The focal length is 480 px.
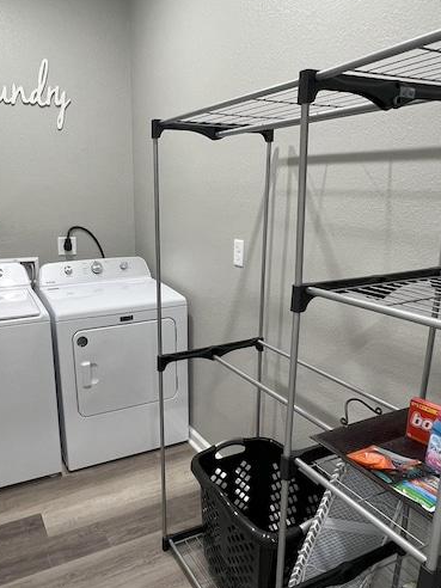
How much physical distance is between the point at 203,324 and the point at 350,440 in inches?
53.7

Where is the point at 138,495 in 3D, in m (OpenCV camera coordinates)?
(-0.39, 0.95, 2.17)

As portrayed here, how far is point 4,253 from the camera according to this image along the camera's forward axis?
2675mm

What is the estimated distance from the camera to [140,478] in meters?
2.29

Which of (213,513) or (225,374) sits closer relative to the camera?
(213,513)

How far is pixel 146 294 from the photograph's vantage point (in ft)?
8.06

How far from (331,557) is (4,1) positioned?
289cm

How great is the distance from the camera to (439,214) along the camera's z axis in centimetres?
129

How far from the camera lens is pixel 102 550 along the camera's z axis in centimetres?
183

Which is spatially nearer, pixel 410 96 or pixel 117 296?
pixel 410 96

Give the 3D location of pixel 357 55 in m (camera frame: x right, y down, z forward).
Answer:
(0.38, -0.67, 1.44)

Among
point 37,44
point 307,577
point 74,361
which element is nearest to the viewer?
point 307,577

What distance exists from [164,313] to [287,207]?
0.88 metres

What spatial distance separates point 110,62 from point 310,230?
187cm

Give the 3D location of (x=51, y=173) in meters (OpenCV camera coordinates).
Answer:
(-0.99, -0.70, 2.74)

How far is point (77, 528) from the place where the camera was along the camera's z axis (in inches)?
76.3

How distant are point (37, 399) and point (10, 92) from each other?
1.67 meters

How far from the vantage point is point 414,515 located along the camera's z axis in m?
1.31

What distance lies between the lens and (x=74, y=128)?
2.78 meters

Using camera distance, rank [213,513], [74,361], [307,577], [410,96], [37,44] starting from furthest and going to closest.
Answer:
1. [37,44]
2. [74,361]
3. [213,513]
4. [307,577]
5. [410,96]

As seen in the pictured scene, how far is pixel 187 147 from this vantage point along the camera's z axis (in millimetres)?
2316

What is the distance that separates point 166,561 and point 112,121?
94.4 inches

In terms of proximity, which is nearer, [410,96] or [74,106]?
[410,96]
